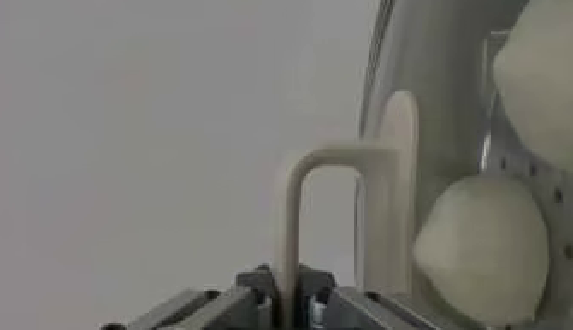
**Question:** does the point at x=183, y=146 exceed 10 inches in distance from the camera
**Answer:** Yes

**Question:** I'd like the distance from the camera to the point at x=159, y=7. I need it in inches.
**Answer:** 18.2 inches

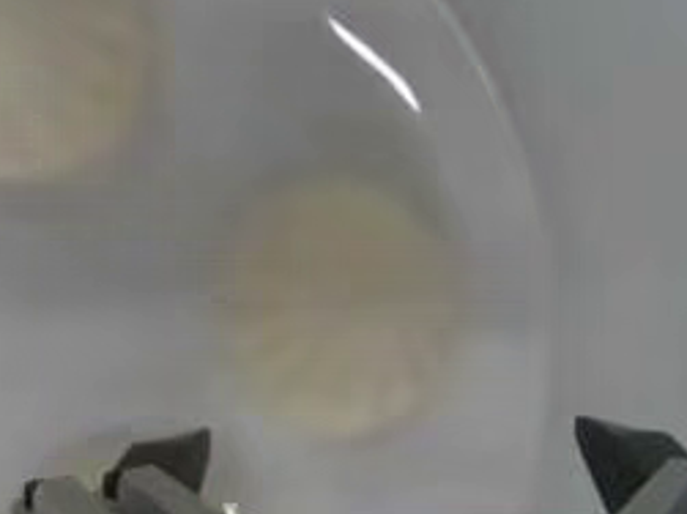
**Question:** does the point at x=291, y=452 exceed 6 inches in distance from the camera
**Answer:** Yes

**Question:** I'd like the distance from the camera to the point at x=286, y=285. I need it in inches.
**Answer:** 11.7 inches

